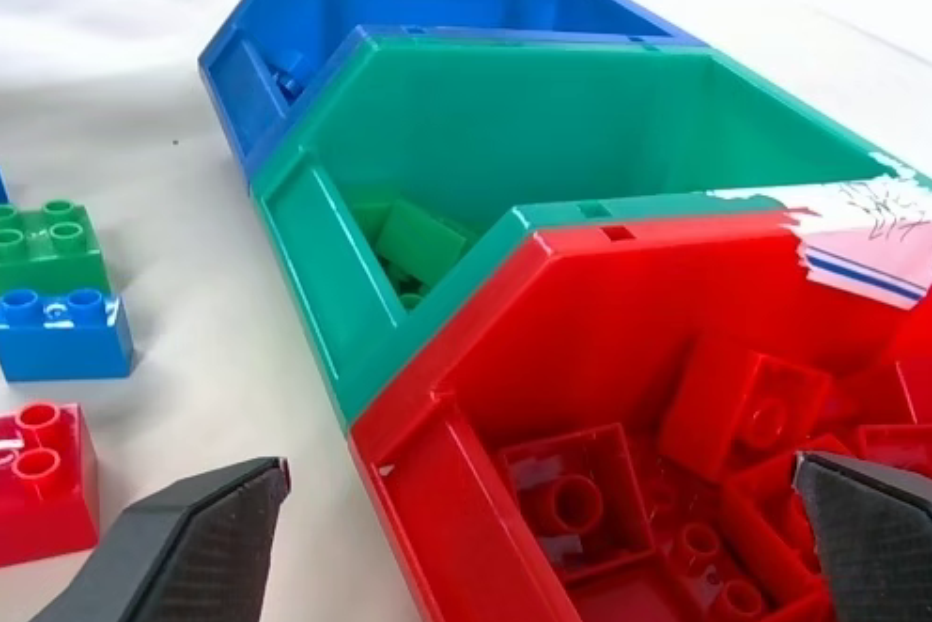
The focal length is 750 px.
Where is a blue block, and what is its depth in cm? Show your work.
Position in the image: (46, 339)
Opposite edges: (60, 297), (60, 378)
Apparent span = 378 - 297 = 81 px
Actual span ≈ 2.4 cm
Distance = focal length * actual span / apparent span = 750 * 2.4 / 81 = 22.2 cm
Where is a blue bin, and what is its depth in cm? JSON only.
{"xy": [277, 49], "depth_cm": 31.7}
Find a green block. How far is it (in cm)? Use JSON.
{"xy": [42, 250], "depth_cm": 22.7}
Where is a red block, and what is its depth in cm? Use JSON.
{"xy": [8, 498], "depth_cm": 16.4}
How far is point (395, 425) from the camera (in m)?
0.165
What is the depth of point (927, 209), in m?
0.205
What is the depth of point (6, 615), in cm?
16.6
